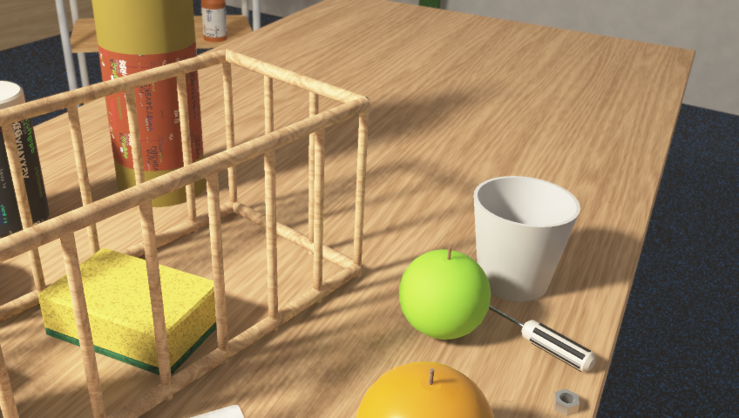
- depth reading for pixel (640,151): 35.5 inches
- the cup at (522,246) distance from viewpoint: 23.0 inches
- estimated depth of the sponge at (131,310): 20.8 inches
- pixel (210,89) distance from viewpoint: 40.0 inches
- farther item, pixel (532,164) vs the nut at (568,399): pixel (532,164)
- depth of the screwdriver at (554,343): 21.8 inches
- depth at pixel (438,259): 21.9 inches
